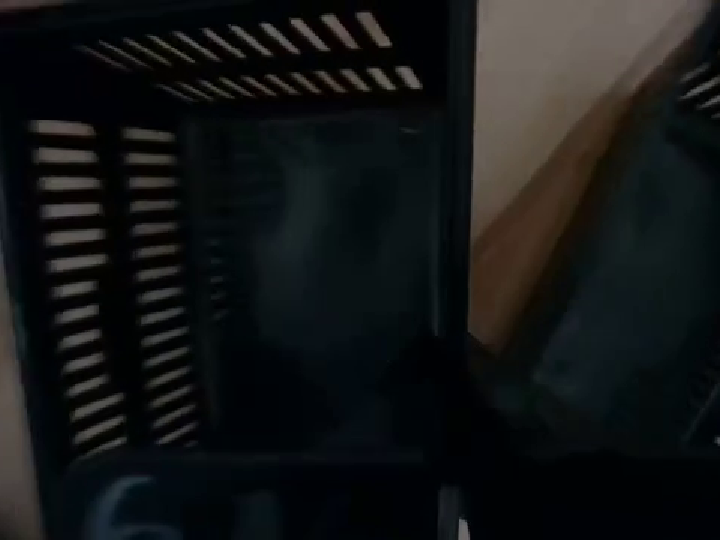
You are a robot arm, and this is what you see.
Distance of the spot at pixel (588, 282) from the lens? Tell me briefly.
It's 17.2 centimeters away.
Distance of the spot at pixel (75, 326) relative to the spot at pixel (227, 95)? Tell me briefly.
Close to 8.0 centimeters.
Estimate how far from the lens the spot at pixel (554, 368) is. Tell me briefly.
17.6 centimeters, roughly.
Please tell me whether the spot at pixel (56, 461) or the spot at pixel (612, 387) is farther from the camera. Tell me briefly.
the spot at pixel (612, 387)
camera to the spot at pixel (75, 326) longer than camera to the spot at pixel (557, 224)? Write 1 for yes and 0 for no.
0
